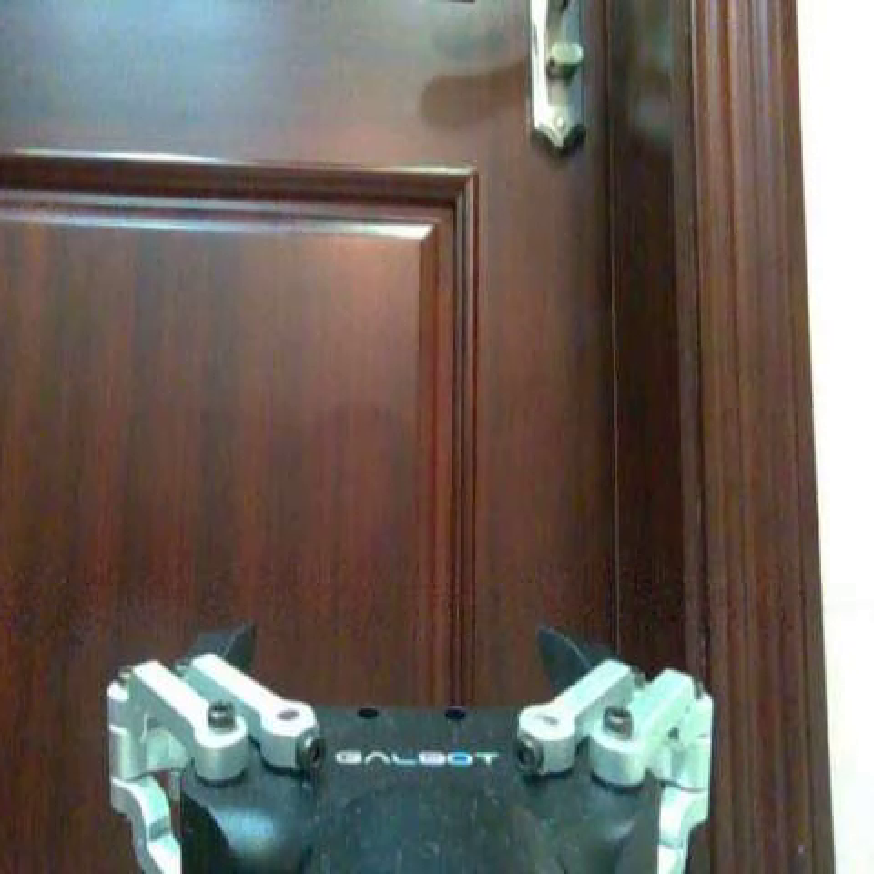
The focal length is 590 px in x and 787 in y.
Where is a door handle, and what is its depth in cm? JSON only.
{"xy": [561, 113], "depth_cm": 49.4}
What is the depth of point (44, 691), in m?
0.445
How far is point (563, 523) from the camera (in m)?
0.474
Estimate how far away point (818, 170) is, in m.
0.407
